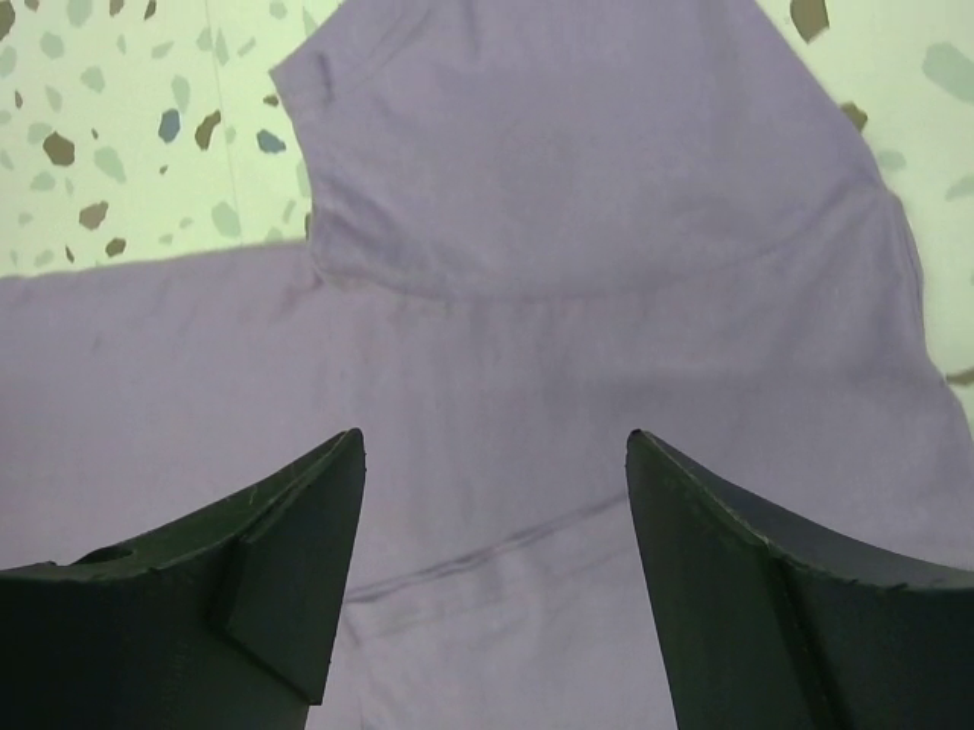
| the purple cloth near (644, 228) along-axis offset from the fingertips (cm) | 10.8 |
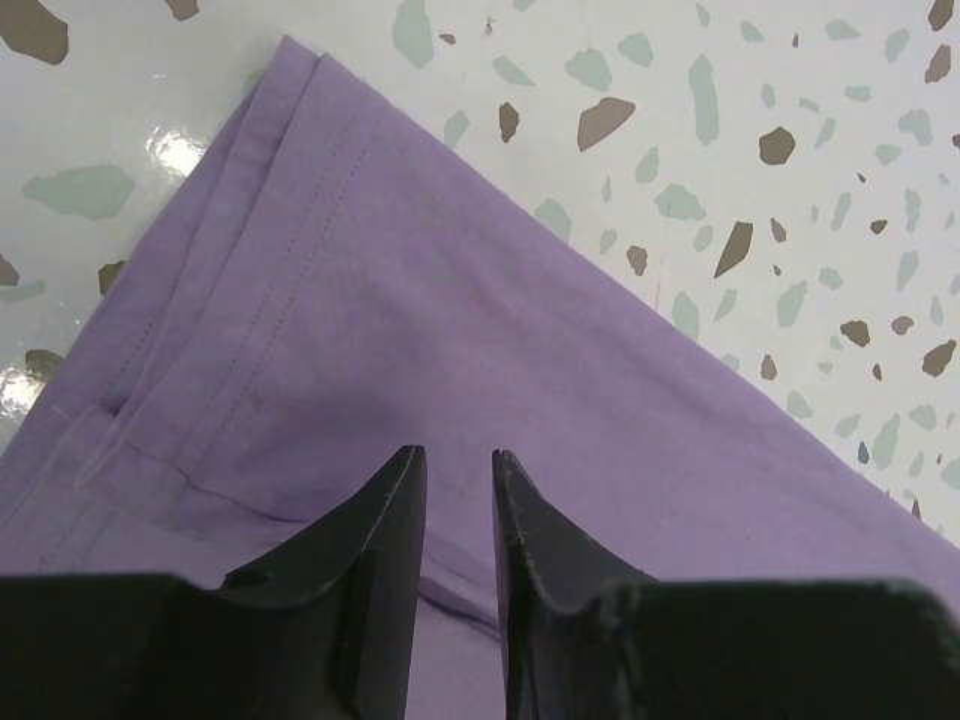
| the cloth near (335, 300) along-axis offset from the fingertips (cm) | 4.9 |
